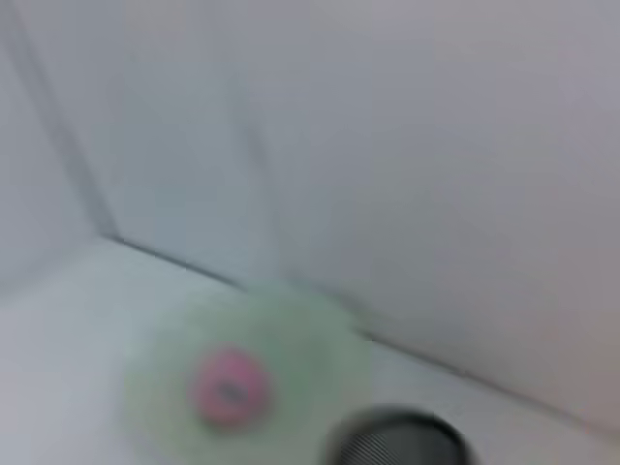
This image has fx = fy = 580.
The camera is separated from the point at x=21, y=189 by 77.7cm.
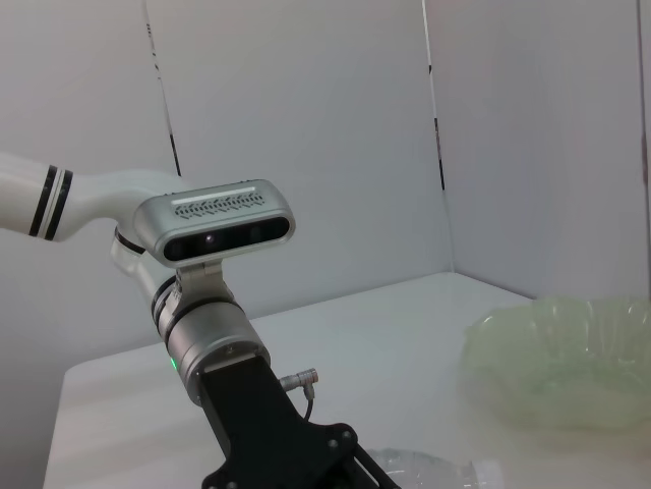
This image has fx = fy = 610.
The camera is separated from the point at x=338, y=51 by 85.6cm.
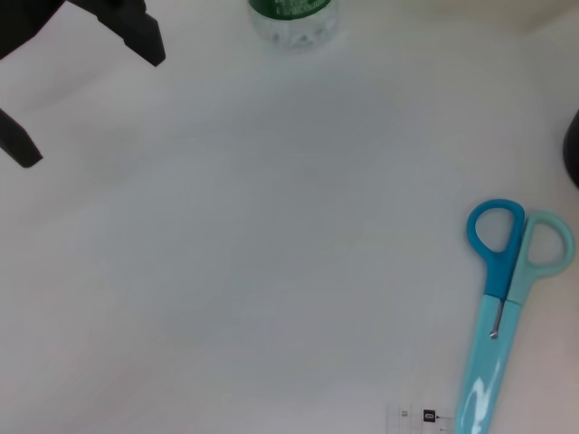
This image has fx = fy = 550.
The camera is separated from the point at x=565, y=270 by 27.7cm.
